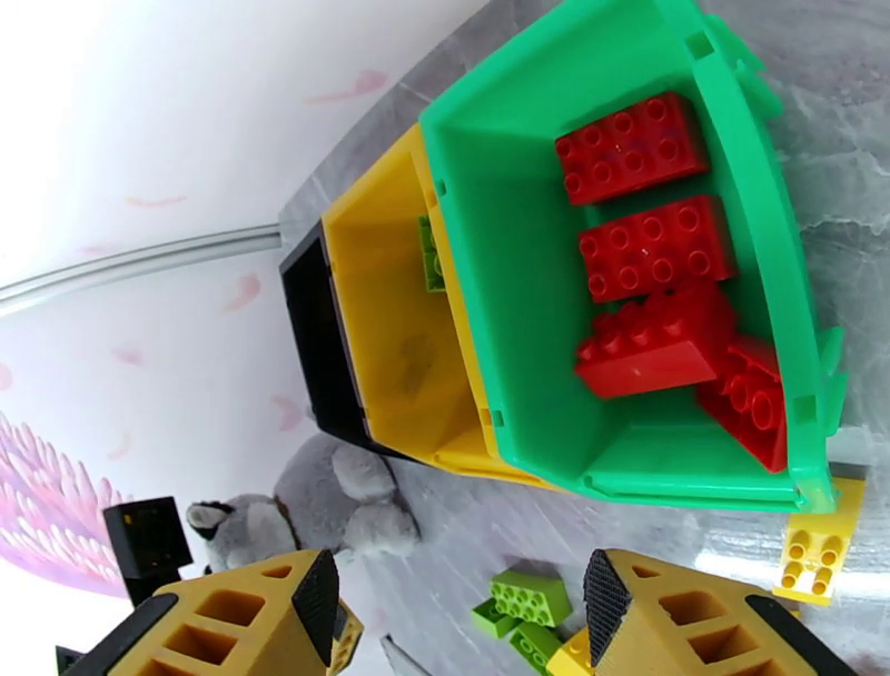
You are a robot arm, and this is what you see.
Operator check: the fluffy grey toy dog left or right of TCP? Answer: left
